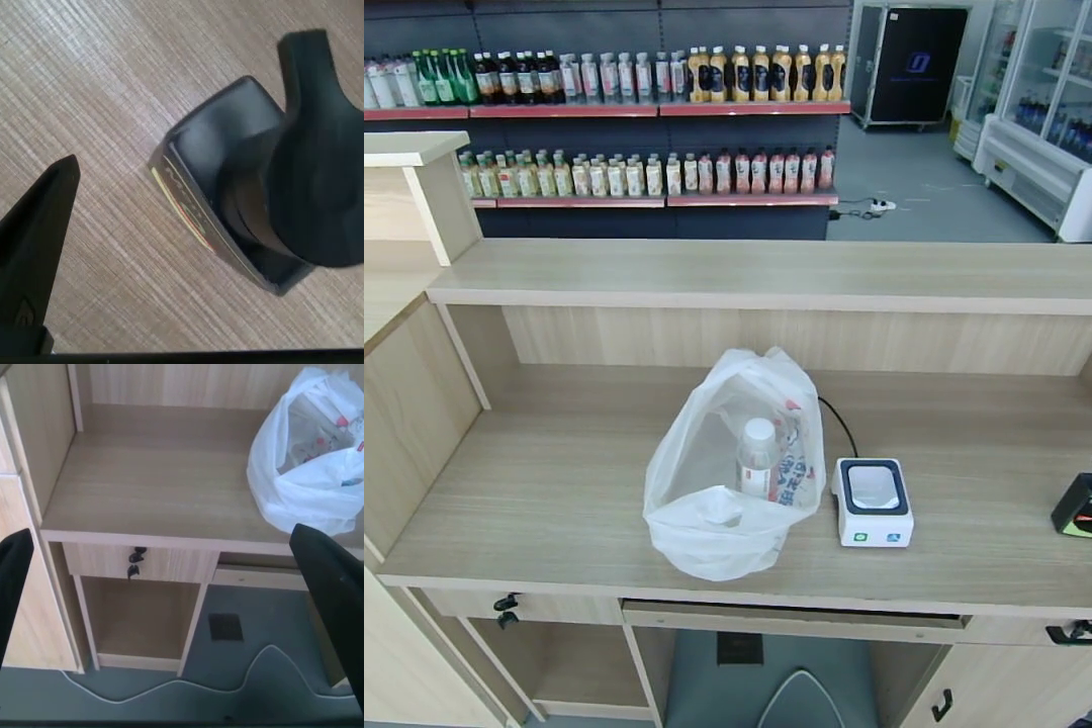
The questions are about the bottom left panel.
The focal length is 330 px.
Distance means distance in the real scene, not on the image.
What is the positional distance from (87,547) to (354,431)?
0.443 metres

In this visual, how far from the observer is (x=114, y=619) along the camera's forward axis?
0.979m

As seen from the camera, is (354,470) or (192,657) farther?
(192,657)

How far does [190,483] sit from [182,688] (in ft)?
2.124

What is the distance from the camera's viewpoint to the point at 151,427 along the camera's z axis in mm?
729

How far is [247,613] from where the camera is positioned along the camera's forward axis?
1.159 meters

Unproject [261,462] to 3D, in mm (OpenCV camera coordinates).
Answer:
(122, -131, 553)

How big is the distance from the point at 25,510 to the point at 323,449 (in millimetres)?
510

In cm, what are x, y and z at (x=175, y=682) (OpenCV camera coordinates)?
(-2.2, 41.1, 99.5)

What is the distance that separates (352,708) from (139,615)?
665 mm

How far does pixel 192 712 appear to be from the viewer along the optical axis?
95.5 cm

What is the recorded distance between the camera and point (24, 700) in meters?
0.901

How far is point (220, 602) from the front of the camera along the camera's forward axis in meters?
1.168

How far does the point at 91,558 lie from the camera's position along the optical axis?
0.574 meters

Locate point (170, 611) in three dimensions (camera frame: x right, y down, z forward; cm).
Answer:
(-3.9, 20.1, 102.5)

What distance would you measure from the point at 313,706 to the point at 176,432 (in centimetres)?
85.7

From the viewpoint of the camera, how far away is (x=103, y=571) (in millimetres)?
602

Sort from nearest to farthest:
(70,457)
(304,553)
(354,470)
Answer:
1. (304,553)
2. (354,470)
3. (70,457)

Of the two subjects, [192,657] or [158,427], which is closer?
[158,427]

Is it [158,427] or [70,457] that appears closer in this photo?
[70,457]

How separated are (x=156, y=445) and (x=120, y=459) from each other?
0.288 ft

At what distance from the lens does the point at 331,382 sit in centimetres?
65.7

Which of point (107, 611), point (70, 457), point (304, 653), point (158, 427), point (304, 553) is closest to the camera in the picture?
point (304, 553)
